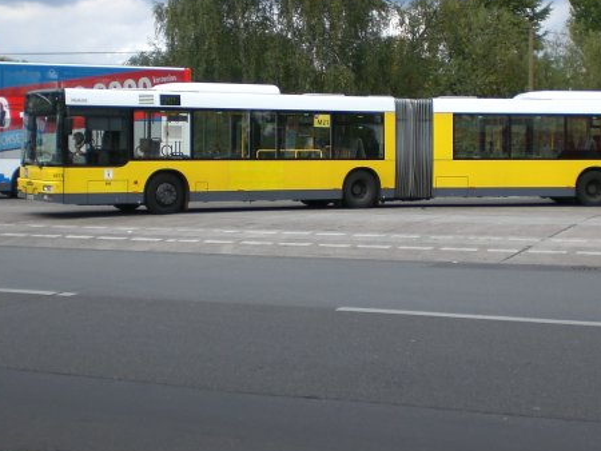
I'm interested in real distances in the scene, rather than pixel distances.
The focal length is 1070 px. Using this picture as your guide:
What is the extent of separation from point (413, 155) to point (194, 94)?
5722 mm

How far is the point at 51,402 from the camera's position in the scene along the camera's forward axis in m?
7.25

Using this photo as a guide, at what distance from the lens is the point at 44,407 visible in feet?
23.3

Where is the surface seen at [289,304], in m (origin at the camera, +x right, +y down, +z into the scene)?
(-0.12, 0.82, 11.14)

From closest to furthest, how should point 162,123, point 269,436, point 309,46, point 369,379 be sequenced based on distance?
point 269,436
point 369,379
point 162,123
point 309,46

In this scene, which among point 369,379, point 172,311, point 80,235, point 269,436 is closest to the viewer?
point 269,436

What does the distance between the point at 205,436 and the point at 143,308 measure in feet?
15.4

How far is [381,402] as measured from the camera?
7182 millimetres

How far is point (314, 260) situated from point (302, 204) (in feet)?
42.9

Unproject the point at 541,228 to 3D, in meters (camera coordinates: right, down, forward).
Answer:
(4.44, 0.06, 19.68)

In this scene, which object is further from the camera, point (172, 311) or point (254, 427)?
point (172, 311)

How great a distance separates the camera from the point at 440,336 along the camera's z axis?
30.6 ft

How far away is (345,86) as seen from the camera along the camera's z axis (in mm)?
40635

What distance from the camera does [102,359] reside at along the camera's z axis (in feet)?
28.1

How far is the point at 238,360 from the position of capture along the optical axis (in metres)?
8.47

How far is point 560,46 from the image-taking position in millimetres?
60361

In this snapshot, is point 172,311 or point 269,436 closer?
point 269,436

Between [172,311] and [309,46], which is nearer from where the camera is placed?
[172,311]

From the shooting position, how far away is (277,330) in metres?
9.72

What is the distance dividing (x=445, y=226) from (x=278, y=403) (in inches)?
536

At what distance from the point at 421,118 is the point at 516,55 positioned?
26.9m

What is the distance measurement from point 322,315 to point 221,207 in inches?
667

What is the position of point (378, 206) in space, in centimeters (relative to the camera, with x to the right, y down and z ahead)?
(199, -49, 2713)
